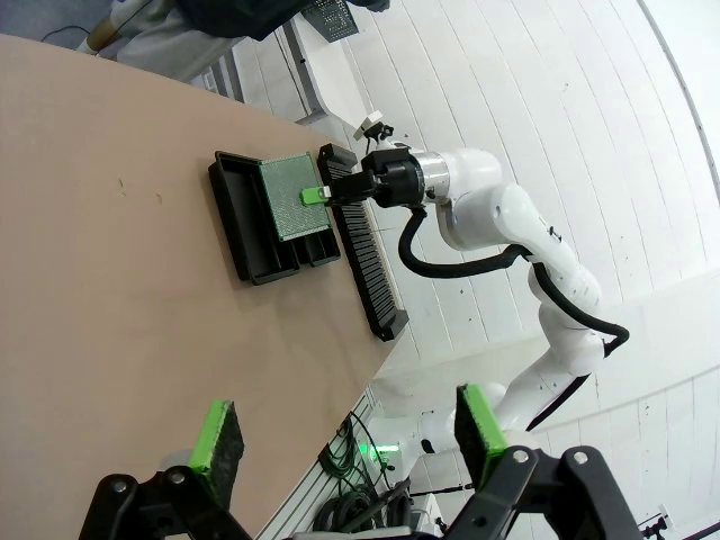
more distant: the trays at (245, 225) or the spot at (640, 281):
The spot at (640, 281)
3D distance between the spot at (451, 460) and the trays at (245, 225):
2.11 m
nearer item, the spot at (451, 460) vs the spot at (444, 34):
The spot at (444, 34)
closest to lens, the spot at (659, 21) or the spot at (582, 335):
The spot at (582, 335)
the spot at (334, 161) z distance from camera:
0.94 m
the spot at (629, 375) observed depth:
1.79 m
